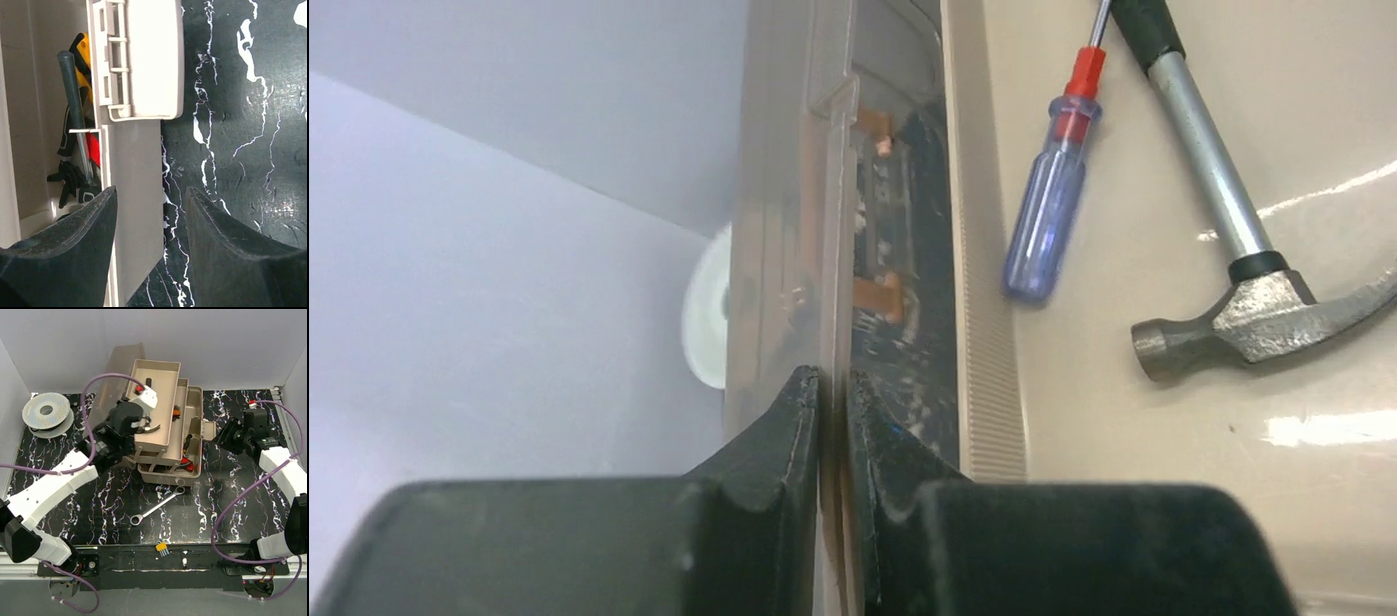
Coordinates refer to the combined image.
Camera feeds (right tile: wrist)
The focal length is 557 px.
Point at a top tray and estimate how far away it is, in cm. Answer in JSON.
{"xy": [1143, 436], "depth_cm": 29.1}
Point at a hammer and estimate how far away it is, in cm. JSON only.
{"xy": [1251, 301], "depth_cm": 25.4}
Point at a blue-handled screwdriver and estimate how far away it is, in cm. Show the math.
Pixel: (1045, 225)
Edge pixels: (1042, 144), (1086, 157)
Size in pixels = √((1086 - 1042)² + (157 - 144)²) = 46 px
Real size ≈ 2.6 cm
Distance = focal length × real size / size in pixels = 557 × 2.6 / 46 = 31.5 cm
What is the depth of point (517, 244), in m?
0.59
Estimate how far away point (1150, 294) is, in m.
0.30
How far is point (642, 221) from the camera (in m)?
0.74
